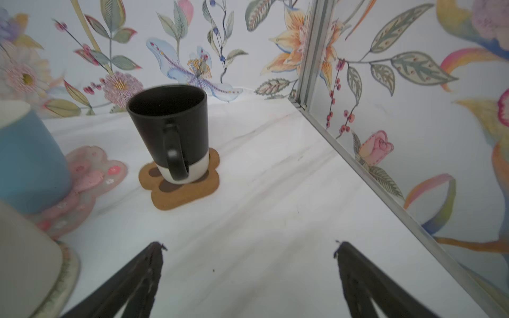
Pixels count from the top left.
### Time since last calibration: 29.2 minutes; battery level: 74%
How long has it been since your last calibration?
29.2 minutes

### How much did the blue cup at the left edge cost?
I can't tell the price of the blue cup from the photo.

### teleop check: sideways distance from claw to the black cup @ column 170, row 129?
Left: 7.6 cm.

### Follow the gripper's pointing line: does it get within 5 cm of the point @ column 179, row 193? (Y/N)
N.

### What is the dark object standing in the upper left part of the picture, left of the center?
It is a black mug with a white bottom and a handle.

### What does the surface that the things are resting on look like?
It is a white surface with faint grey marble-like veins.

